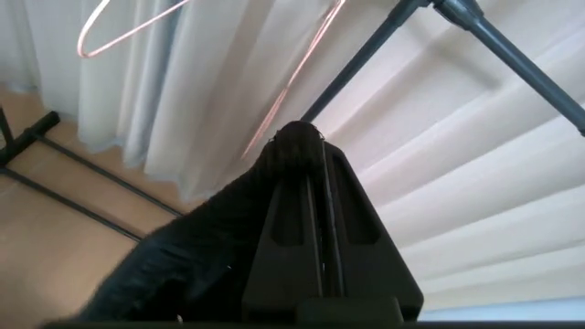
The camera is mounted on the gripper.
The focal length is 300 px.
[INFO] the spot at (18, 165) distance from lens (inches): 42
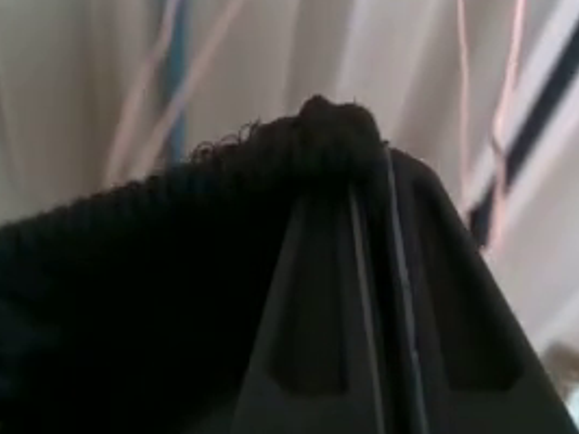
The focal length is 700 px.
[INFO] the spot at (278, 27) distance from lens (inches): 32
